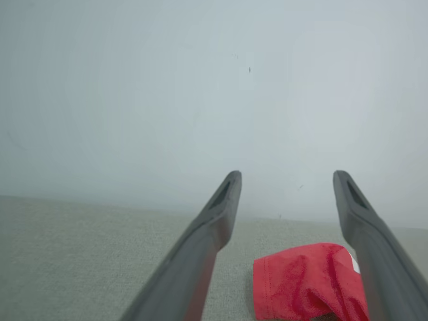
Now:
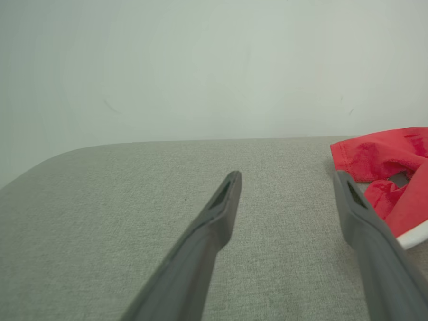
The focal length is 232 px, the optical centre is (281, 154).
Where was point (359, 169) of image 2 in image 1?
[281, 305]
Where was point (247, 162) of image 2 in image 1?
[150, 261]
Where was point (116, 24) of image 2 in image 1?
[54, 45]
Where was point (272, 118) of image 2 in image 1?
[213, 183]
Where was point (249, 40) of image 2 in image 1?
[205, 100]
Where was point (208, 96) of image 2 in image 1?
[143, 145]
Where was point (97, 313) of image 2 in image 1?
out of view
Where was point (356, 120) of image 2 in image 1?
[302, 201]
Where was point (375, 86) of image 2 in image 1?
[326, 173]
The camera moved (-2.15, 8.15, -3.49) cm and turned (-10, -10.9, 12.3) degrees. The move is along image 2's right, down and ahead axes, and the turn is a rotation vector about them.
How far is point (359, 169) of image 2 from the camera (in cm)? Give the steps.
In image 1: (281, 305)
Lens distortion: small
Without the rotation = (281, 305) rotated by (10, 10.9, -12.3) degrees = (350, 249)
Disparity in y = 249 - 169 = 80 px
Pixels from centre = 249 - 154 = 95 px
Depth = (focal length * move down - pixels from centre * move ahead) / disparity = (232 * 8.15 - 95 * (-3.49)) / 80 = (1890.8 - (-331.55)) / 80 = 2222.35 / 80 = 27.8 cm
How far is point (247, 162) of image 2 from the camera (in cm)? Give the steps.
In image 1: (150, 261)
Lens distortion: small
Without the rotation = (150, 261) rotated by (10, 10.9, -12.3) degrees = (227, 227)
Disparity in y = 227 - 162 = 65 px
Pixels from centre = 227 - 154 = 73 px
Depth = (focal length * move down - pixels from centre * move ahead) / disparity = (232 * 8.15 - 73 * (-3.49)) / 65 = (1890.8 - (-254.77)) / 65 = 2145.57 / 65 = 33.0 cm
